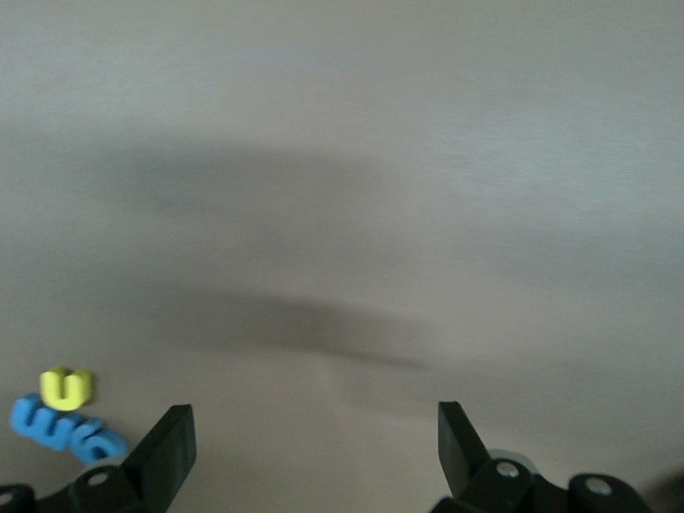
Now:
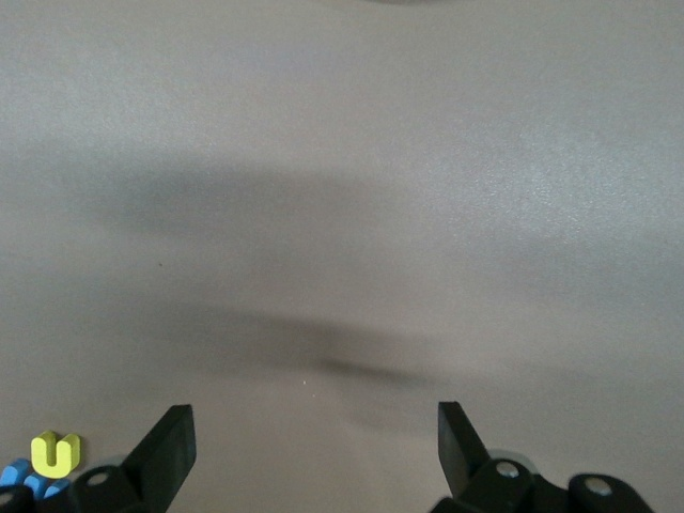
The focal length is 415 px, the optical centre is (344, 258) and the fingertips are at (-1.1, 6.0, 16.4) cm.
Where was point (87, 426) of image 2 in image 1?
[97, 364]
